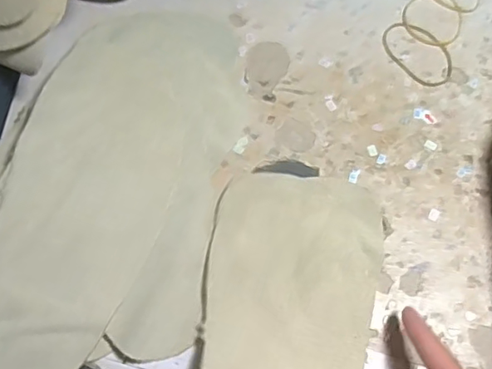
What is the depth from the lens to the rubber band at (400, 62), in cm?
37.7
